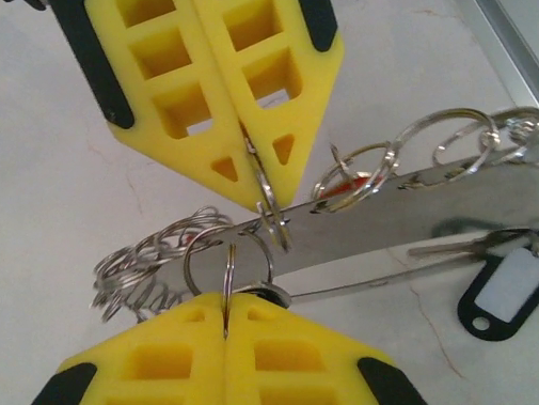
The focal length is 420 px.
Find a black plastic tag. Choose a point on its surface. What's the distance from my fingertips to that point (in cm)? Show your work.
Where the fingertips would meet: at (228, 317), depth ≈ 9.4 cm
Black plastic tag: at (511, 284), depth ≈ 17.4 cm
Forward = object depth - fingertip depth = 17.4 - 9.4 = 8.0 cm
Right of the fingertips ≈ 12.0 cm
Down from the fingertips ≈ 1.7 cm
Straight-line distance = sqrt(forward^2 + right^2 + down^2) = sqrt(8.0^2 + 12.0^2 + 1.7^2) = 14.5 cm
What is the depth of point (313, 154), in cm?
23.9
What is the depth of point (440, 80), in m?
0.225
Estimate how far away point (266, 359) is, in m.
0.072
